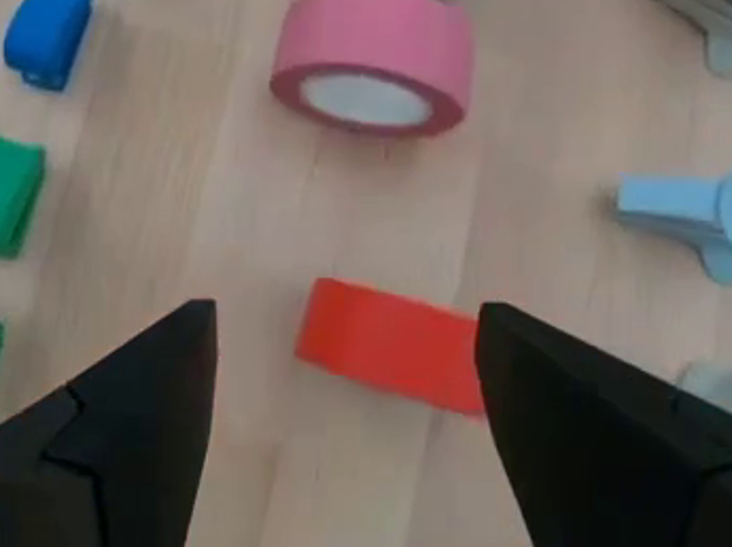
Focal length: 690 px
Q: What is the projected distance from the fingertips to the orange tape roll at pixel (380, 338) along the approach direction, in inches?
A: 2.3
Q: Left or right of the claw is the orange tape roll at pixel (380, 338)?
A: right
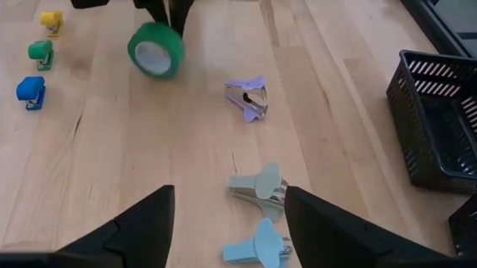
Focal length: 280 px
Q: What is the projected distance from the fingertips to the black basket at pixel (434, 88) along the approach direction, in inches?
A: 9.5
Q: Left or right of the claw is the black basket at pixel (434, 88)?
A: right
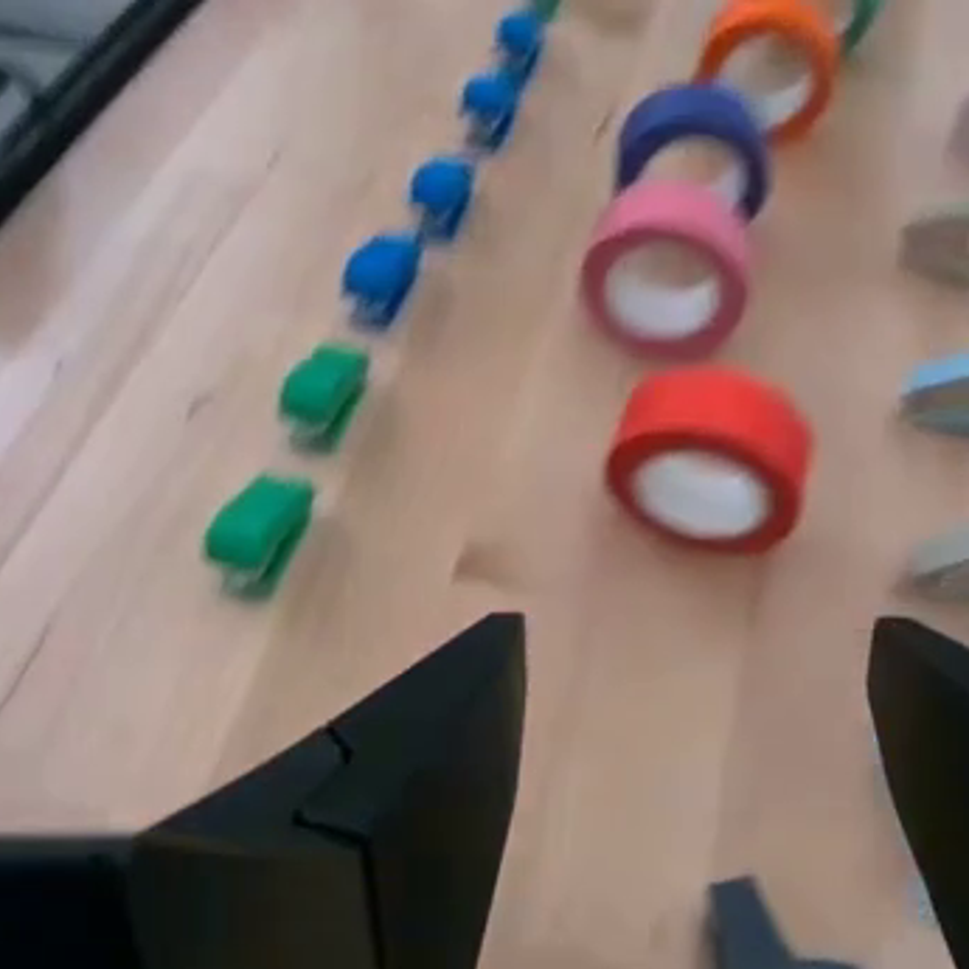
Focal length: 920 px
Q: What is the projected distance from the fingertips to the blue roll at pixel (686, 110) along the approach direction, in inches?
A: 10.7
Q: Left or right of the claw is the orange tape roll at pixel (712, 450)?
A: right
